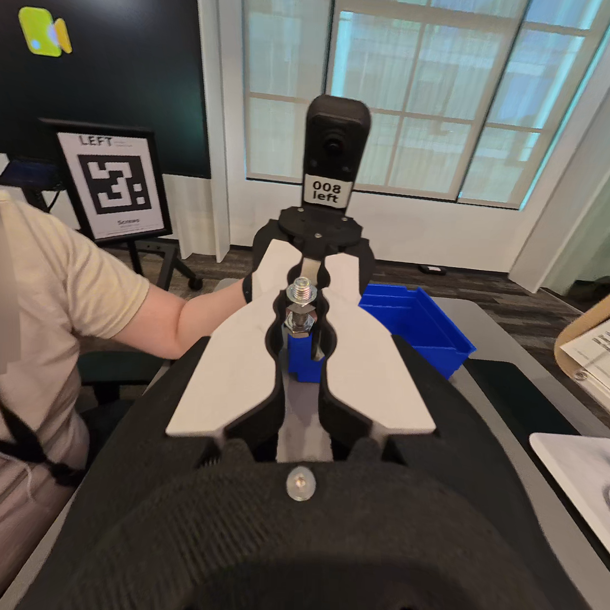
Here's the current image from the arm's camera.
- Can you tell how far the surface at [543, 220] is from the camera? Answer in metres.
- 2.723 metres.
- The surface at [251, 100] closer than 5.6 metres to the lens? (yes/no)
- Yes.
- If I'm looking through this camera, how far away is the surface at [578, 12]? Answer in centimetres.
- 205.3 centimetres.
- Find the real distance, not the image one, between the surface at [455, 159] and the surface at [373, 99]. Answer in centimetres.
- 100.3 centimetres.
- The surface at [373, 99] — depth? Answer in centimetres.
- 234.6 centimetres.
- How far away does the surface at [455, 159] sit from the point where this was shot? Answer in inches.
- 101.2 inches.
